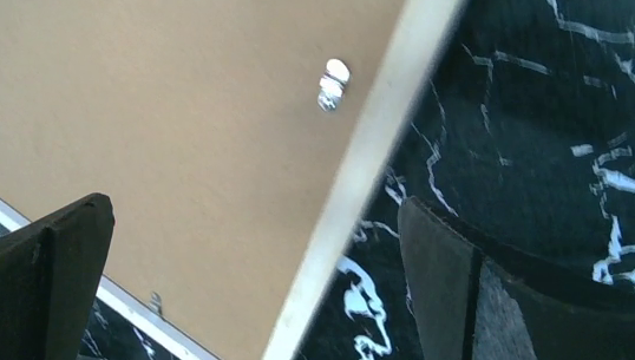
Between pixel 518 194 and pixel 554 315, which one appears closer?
pixel 554 315

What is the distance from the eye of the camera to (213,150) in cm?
25.4

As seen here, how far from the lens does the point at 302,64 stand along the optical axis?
0.690 ft

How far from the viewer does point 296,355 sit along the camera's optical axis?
1.029 feet

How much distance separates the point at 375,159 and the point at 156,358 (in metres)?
0.294

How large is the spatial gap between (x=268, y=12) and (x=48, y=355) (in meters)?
0.150

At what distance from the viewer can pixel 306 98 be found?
0.217 m

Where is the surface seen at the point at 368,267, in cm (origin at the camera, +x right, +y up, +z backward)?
(2.4, -4.2, -25.3)

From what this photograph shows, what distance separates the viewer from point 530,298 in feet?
0.256

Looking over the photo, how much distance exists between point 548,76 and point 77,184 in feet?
0.922

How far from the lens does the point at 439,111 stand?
0.196 m

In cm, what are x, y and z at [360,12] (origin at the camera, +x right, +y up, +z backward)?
(1.6, 6.3, -18.9)

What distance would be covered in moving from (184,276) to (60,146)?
0.374 ft

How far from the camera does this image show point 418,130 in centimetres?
20.4

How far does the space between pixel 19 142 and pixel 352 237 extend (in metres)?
0.240

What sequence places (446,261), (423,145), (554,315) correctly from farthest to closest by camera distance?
(423,145)
(446,261)
(554,315)

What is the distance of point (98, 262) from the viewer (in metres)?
0.136

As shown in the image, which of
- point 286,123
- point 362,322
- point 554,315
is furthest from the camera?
point 362,322

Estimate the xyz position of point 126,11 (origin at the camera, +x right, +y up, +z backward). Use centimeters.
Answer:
(-9.2, 8.1, -23.4)

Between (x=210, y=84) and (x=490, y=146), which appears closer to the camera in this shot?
(x=490, y=146)

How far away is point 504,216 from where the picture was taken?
206 mm

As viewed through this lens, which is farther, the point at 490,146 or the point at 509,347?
the point at 490,146

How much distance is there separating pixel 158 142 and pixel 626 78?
0.688ft
